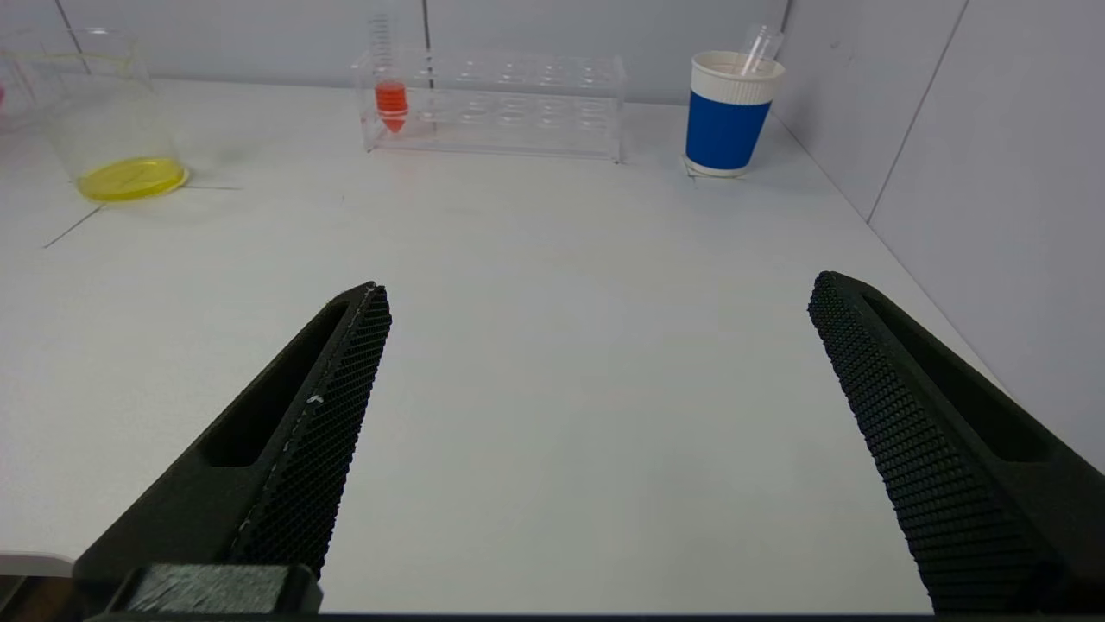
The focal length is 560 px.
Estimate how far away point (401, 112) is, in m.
0.509
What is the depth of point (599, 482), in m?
0.251
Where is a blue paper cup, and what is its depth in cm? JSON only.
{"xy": [730, 98], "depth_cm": 45.4}
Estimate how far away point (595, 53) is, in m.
0.642
